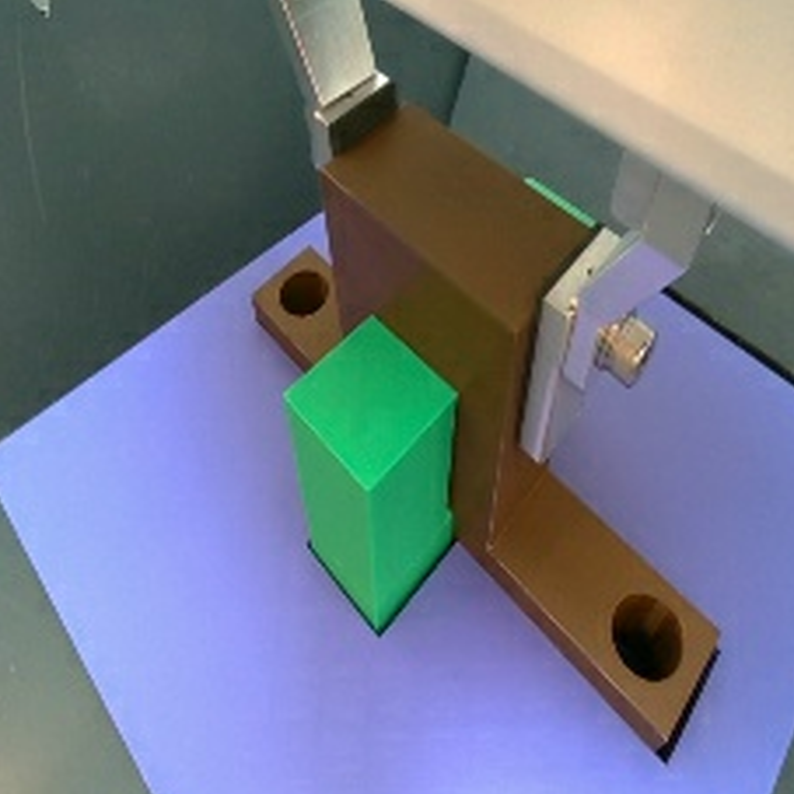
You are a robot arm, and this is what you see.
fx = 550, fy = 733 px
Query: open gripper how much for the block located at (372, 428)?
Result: 4.0 cm
